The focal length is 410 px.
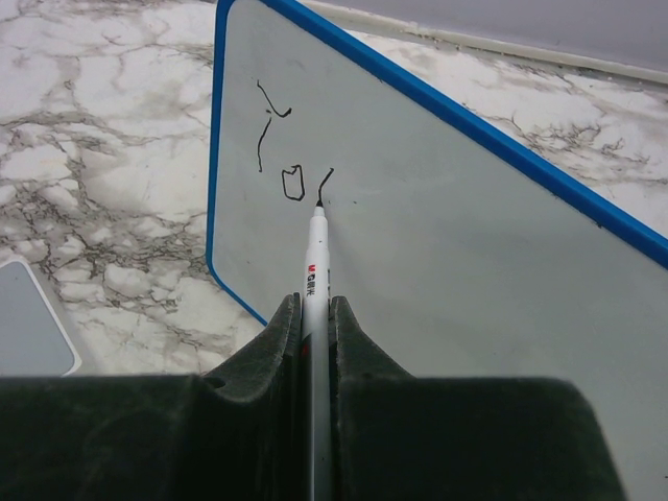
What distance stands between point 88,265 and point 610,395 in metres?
0.350

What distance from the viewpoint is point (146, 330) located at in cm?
30.7

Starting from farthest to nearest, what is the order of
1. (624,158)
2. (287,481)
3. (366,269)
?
(624,158)
(366,269)
(287,481)

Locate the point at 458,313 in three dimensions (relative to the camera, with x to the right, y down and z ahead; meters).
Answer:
(0.052, 0.026, 0.176)

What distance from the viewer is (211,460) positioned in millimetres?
46

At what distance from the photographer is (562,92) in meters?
0.448

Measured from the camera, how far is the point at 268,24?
0.154 meters

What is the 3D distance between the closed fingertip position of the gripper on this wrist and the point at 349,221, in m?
0.051

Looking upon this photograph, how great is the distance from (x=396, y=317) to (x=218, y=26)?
0.153m

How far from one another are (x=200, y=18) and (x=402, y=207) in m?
0.418

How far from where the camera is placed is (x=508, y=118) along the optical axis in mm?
425

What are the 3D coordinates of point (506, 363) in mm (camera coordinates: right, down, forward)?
(73, 47, 175)

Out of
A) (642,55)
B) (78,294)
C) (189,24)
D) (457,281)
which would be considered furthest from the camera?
(642,55)

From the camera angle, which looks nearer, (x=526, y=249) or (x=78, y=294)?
(x=526, y=249)

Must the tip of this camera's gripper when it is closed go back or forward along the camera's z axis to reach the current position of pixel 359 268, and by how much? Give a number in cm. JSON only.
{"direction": "forward", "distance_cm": 5.0}

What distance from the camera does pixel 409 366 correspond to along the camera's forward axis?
21.9 centimetres

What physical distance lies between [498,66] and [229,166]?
377 millimetres

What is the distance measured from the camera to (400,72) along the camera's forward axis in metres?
0.135

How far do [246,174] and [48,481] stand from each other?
19.4 centimetres

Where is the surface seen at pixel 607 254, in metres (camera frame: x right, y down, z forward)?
(0.083, 0.000, 0.124)

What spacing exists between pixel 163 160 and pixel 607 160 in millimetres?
436

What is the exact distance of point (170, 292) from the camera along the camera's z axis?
320 mm

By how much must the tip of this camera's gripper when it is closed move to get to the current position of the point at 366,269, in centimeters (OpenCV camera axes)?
(2.0, -1.2, 4.7)

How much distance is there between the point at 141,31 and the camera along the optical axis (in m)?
0.436

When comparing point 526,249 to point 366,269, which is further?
point 366,269

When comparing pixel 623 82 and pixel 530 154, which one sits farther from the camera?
pixel 623 82

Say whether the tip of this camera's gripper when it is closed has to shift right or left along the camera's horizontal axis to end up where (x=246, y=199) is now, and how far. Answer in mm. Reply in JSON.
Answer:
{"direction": "left", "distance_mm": 44}
